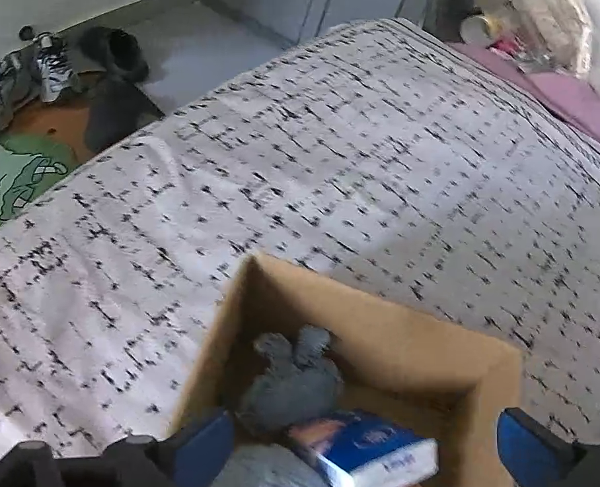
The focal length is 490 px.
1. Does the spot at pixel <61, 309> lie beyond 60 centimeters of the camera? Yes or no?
no
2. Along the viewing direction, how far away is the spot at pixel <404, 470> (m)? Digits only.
0.213
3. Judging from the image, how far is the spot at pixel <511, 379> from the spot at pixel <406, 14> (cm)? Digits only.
117.9
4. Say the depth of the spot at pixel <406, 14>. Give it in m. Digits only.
1.178
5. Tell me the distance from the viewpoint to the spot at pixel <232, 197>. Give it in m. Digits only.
0.392
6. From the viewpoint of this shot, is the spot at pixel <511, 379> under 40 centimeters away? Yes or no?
yes
